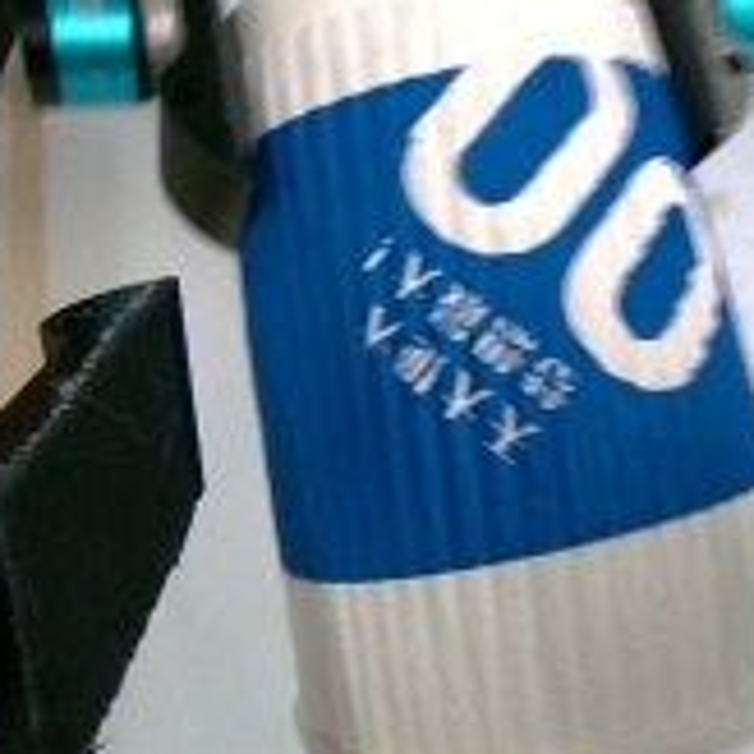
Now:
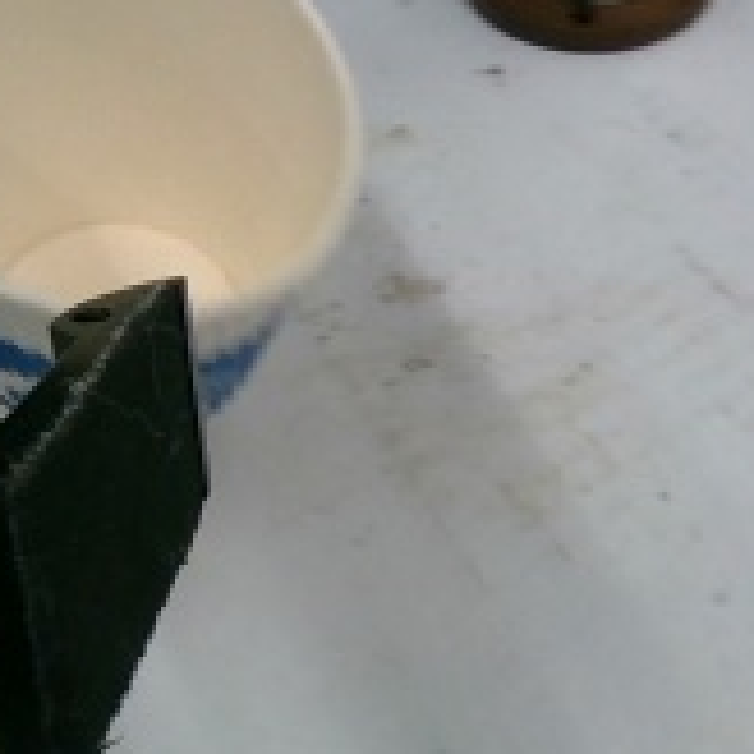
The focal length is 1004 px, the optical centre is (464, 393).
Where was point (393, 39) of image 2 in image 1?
hidden
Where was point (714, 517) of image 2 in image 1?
out of view
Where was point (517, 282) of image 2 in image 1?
out of view
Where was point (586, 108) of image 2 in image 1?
out of view
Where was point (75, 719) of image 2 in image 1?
on the gripper
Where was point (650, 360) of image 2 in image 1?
out of view
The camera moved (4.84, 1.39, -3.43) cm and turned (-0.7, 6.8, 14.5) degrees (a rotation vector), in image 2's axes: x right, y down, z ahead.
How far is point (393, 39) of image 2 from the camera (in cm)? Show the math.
Match in image 1: hidden, so can't triangulate
Depth by eye ≈ 40.0 cm
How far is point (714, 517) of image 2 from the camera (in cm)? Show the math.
Match in image 1: out of view, so can't triangulate
Depth by eye ≈ 27.0 cm
